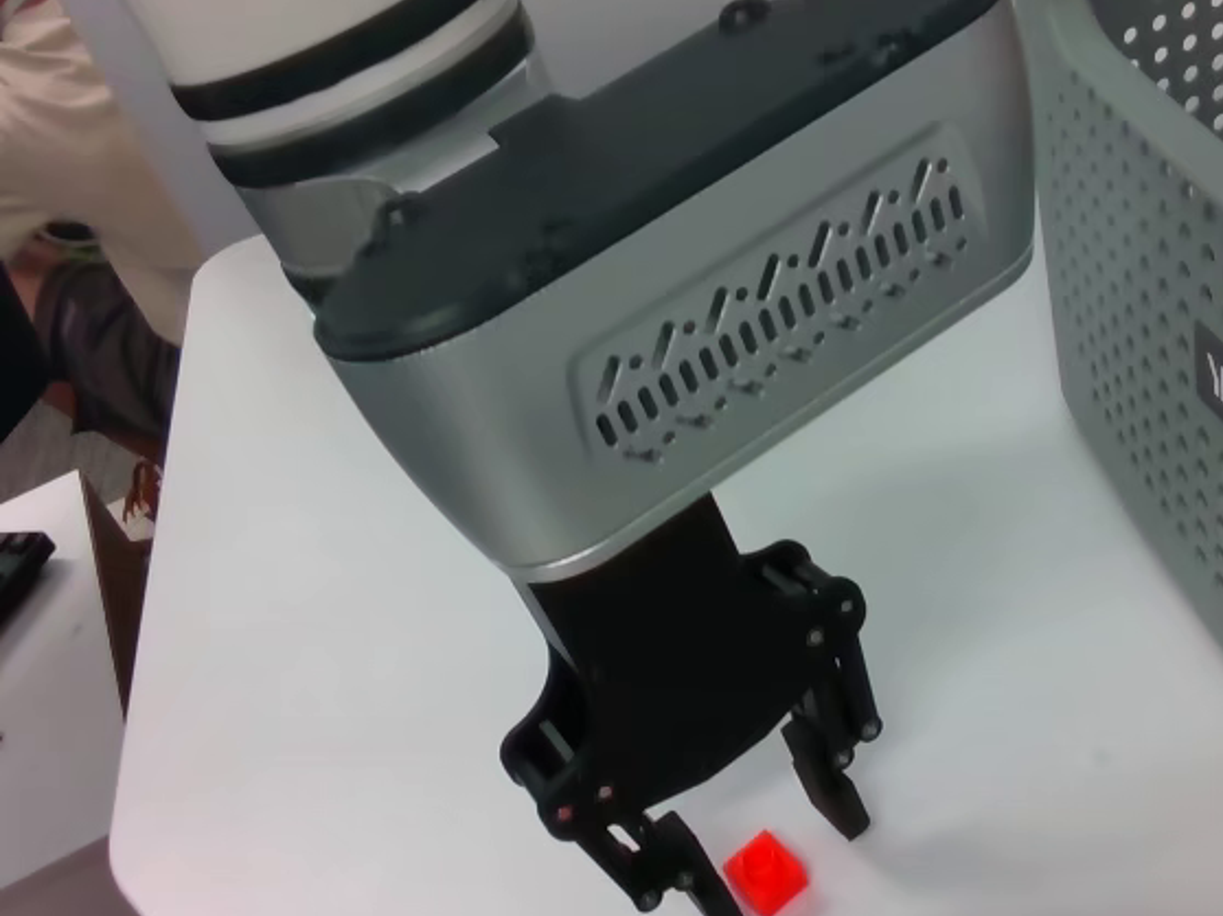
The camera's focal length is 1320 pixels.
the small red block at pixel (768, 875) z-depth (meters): 0.341
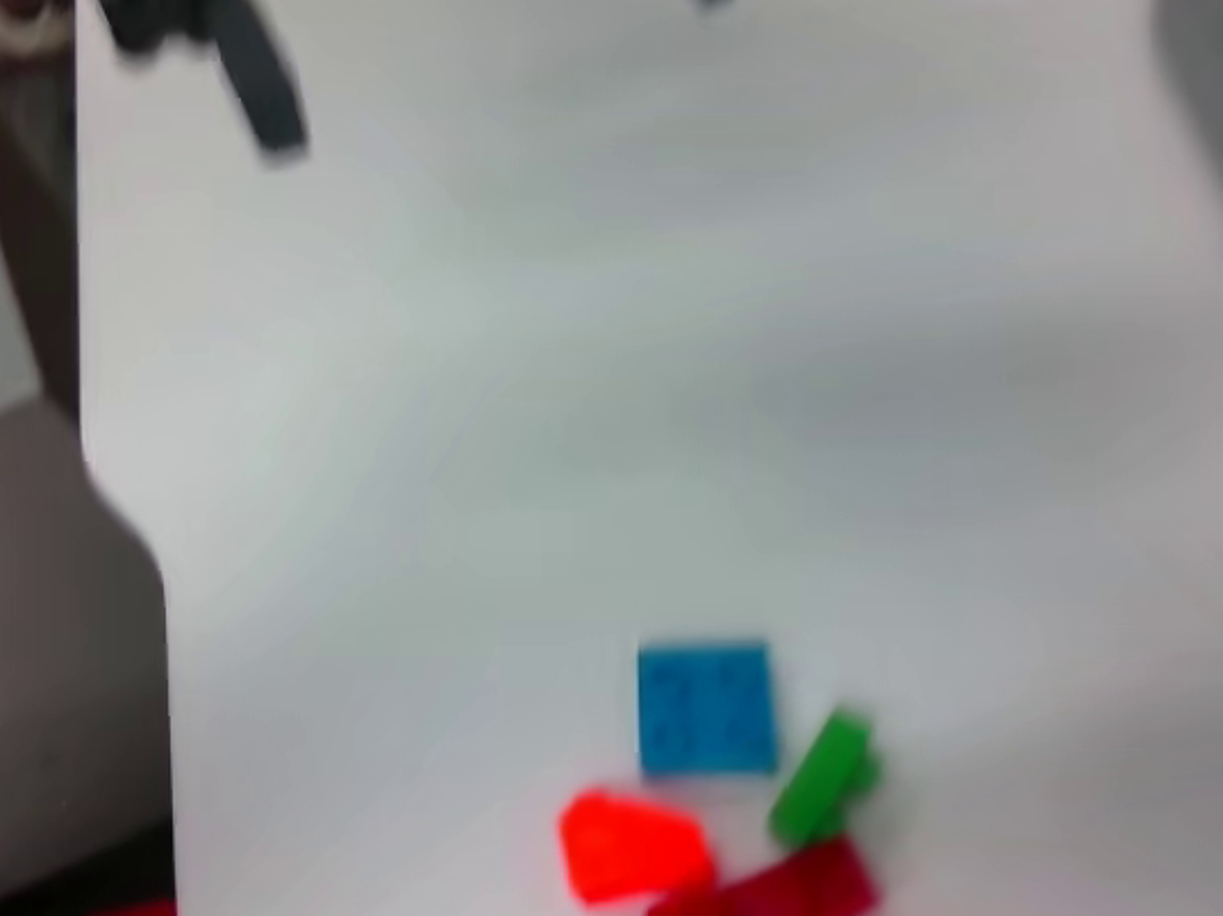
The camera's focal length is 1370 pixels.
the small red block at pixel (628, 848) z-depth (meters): 0.307
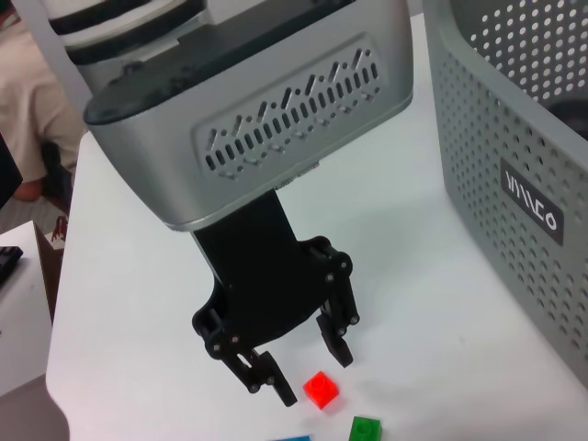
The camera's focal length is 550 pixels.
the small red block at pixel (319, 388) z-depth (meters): 0.342
